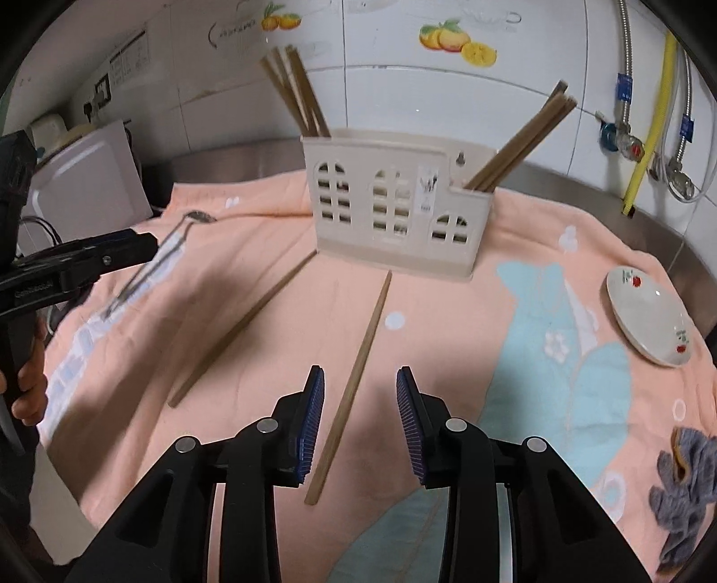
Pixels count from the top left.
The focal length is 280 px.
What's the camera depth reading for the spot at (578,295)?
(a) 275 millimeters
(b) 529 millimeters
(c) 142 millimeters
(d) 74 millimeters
(a) 275 millimeters
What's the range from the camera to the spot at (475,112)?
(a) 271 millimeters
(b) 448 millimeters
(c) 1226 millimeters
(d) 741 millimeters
(a) 271 millimeters
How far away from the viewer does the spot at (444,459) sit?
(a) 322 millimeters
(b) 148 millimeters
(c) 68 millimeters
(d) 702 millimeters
(c) 68 millimeters
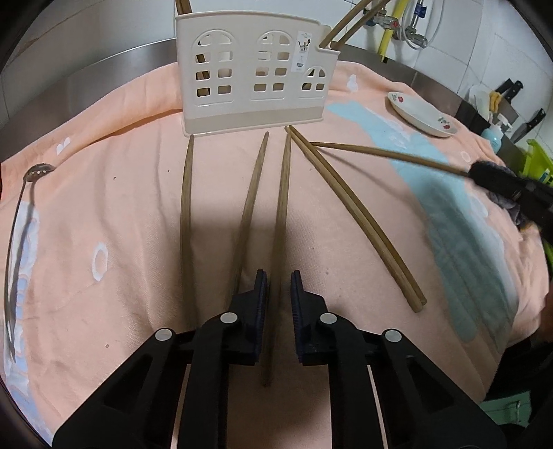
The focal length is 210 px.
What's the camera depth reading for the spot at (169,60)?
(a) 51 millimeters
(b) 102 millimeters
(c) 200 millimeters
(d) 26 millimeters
(c) 200 millimeters
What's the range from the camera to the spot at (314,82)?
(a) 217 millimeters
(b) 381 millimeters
(a) 217 millimeters
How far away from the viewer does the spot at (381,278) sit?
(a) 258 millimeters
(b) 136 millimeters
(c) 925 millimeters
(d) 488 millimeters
(b) 136 millimeters
